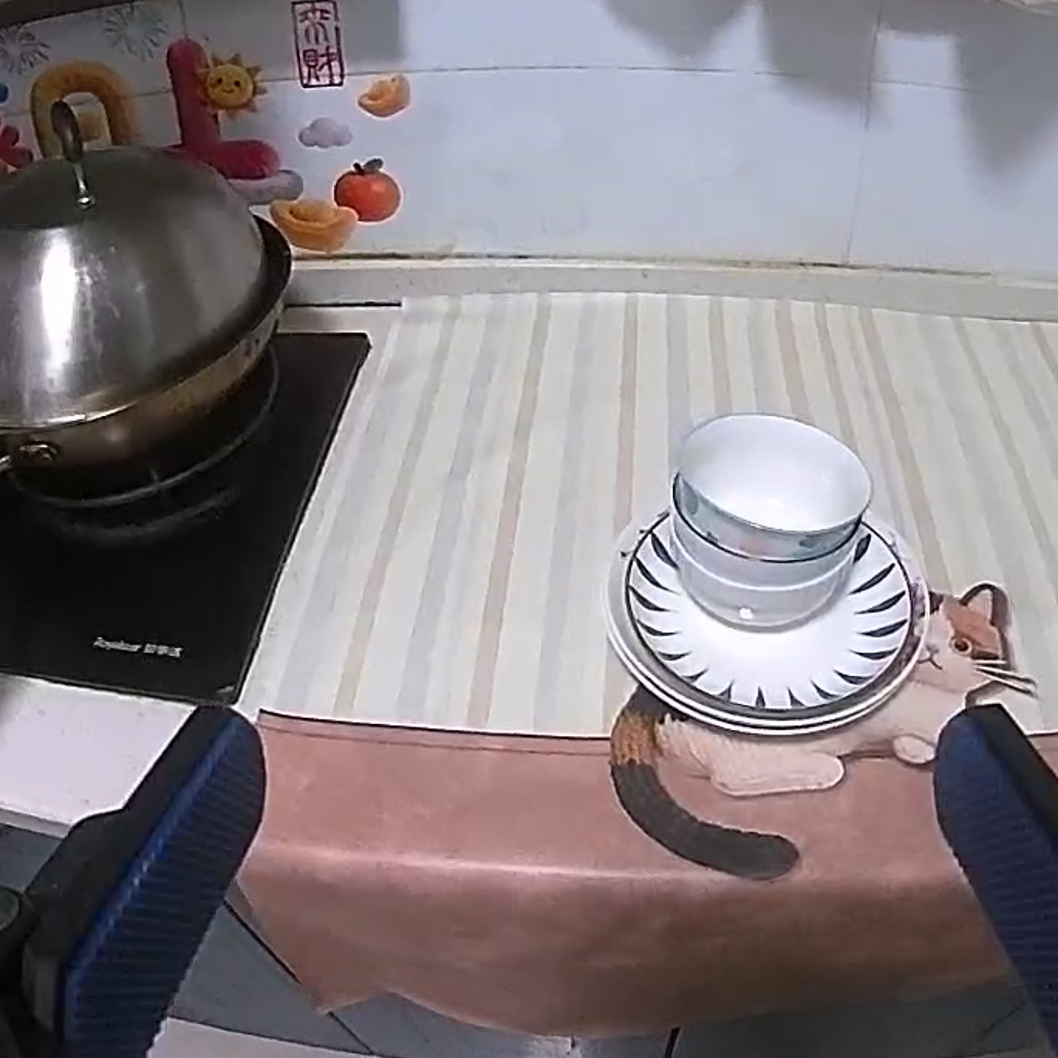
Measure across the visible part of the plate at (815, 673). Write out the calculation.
True size ≈ 18.6 cm
Edge pixels: (608, 628), (920, 631)
Size in pixels = √((920 - 608)² + (631 - 628)²) = 312 px
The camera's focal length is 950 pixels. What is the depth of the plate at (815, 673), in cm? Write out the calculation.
Distance from the camera = focal length · true size / size in pixels = 950 · 18.6 / 312 = 56.6 cm
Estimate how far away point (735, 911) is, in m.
0.462
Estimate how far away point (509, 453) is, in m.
0.712
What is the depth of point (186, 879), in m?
0.089
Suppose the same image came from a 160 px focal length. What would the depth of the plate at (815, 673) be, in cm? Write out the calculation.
Distance from the camera = focal length · true size / size in pixels = 160 · 18.6 / 312 = 9.5 cm
